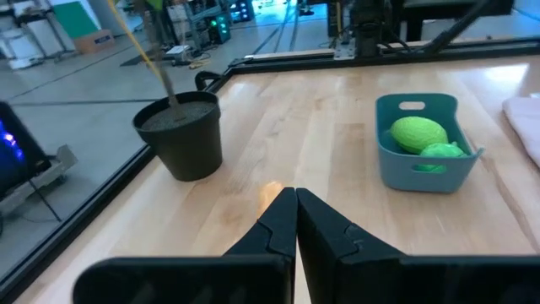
The image puts the surface at x=295, y=127 at a depth of 19.2 in.
The distance from the camera to the surface at x=373, y=166 is 14.5 in.
The depth of the surface at x=197, y=155 is 14.7 in.
The z-distance from the camera to the surface at x=213, y=105 is 15.8 in.
From the lens, the surface at x=363, y=38 is about 25.8 in away.
